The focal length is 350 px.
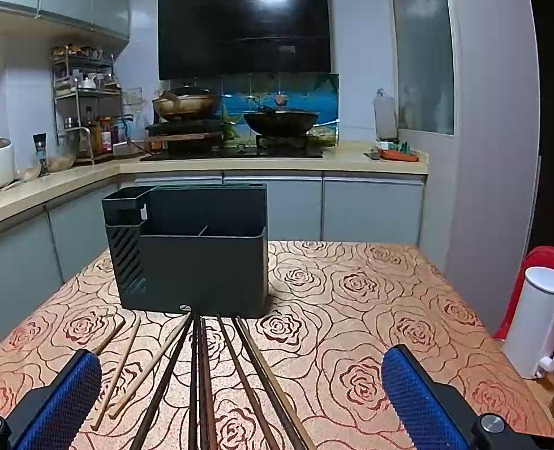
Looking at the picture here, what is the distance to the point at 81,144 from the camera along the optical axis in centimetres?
137.8

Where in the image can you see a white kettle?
(542, 321)

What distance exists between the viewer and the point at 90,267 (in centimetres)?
59.7

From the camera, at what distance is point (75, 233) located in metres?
1.029

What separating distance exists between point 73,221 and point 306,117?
0.972 m

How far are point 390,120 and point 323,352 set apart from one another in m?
1.445

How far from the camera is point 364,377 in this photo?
0.331 m

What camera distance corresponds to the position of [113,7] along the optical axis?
1425 millimetres

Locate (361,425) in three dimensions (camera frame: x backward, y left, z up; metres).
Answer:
(-0.267, -0.080, -0.175)

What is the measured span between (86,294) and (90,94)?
1.332 m

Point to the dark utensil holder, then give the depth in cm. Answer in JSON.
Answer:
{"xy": [202, 258], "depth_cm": 42.0}

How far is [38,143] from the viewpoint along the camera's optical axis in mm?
1156

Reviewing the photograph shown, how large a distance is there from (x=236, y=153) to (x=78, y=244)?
69.2 centimetres

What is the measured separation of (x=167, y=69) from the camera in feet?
5.155

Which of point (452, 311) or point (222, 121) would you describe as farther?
point (222, 121)

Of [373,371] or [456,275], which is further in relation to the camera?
[456,275]

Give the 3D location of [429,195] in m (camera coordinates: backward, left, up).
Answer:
(-1.155, -0.544, 0.112)

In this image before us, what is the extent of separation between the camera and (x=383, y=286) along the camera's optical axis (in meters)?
0.526

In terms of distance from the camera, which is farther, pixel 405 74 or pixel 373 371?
pixel 405 74

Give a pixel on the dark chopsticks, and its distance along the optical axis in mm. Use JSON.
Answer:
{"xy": [202, 400], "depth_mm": 290}
